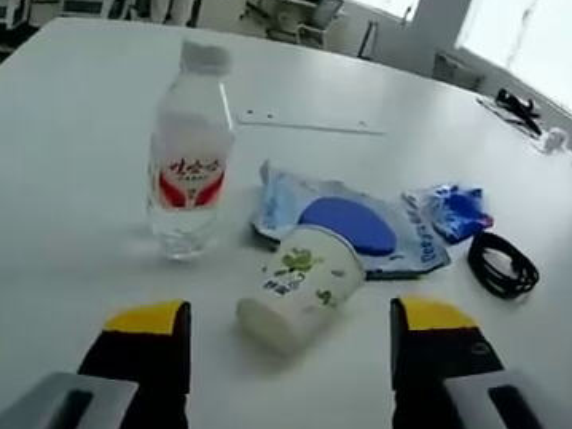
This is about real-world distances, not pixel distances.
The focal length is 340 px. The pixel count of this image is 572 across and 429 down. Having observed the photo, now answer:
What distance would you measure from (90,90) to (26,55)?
24.4 cm

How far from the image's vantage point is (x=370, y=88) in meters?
0.86

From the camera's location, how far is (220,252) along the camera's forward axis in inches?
11.63

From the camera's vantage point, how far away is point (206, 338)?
0.754ft

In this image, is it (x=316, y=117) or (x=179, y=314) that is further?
(x=316, y=117)

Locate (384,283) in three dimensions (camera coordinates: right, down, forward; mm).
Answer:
(97, 71, 322)

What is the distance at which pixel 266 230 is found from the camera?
1.018 ft

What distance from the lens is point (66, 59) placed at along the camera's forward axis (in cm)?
49.7

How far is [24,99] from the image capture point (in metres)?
0.36

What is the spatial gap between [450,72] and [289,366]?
8.153ft

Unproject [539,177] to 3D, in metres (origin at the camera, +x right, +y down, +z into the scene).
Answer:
(0.719, -0.069, 0.754)

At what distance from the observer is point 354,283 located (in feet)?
0.81

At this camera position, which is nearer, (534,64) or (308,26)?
(534,64)

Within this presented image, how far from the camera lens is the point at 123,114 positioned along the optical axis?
16.36 inches

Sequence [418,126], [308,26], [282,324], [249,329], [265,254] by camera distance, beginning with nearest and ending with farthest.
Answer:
1. [282,324]
2. [249,329]
3. [265,254]
4. [418,126]
5. [308,26]

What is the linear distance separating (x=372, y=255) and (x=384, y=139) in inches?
13.12

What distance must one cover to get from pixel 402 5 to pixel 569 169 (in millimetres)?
2953
